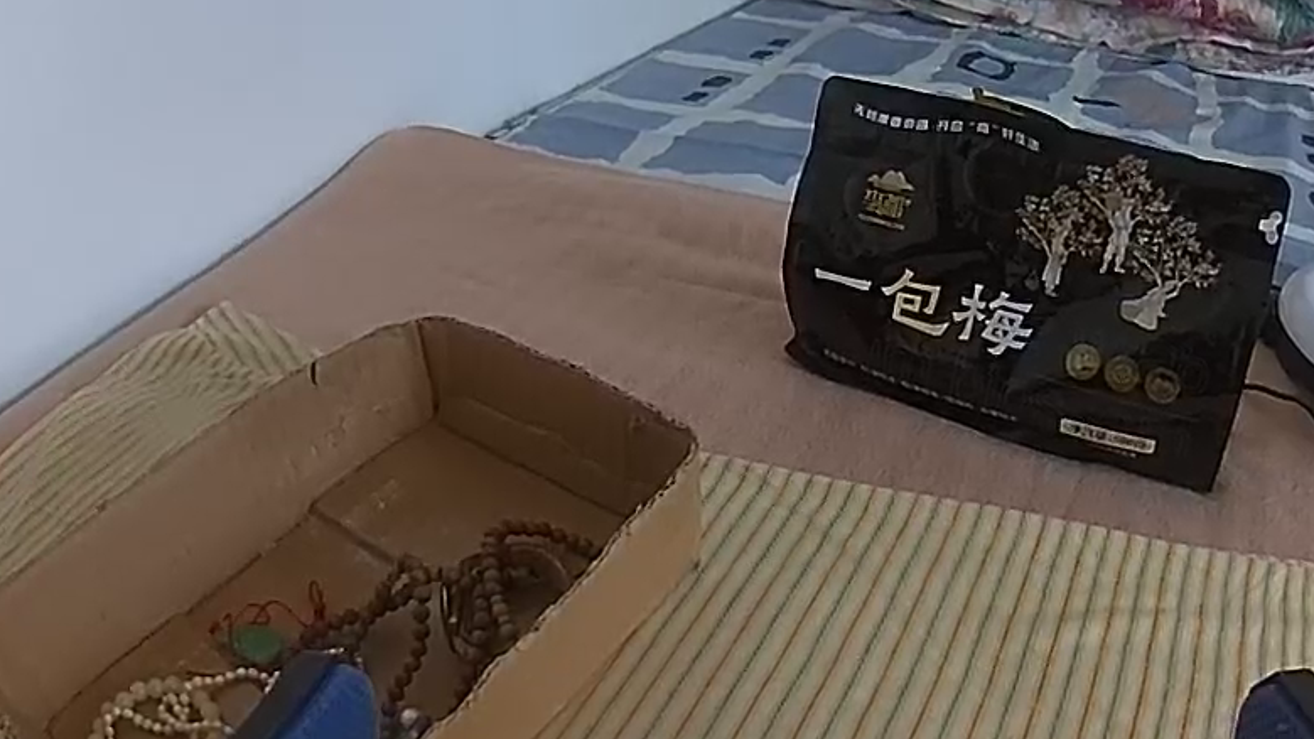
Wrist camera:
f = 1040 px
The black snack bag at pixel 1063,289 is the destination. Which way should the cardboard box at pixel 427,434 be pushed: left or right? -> right
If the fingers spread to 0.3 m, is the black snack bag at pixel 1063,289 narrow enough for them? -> yes
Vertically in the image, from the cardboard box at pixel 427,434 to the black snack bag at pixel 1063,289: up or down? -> up
